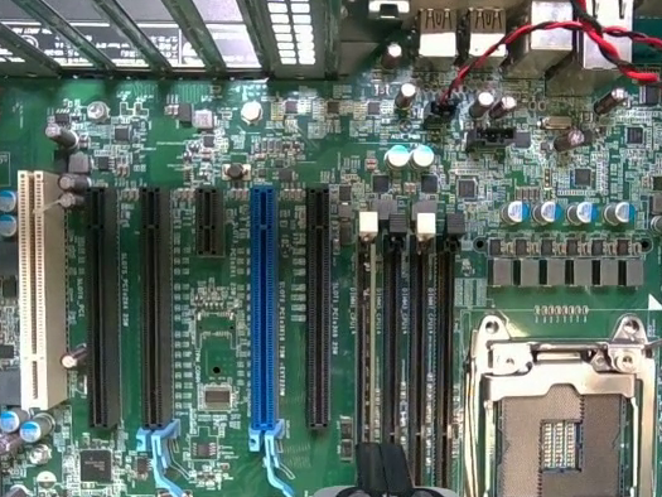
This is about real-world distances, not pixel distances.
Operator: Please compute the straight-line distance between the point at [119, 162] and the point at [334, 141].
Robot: 0.084 m
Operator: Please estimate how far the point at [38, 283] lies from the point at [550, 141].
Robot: 0.200 m
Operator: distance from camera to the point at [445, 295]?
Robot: 0.191 m
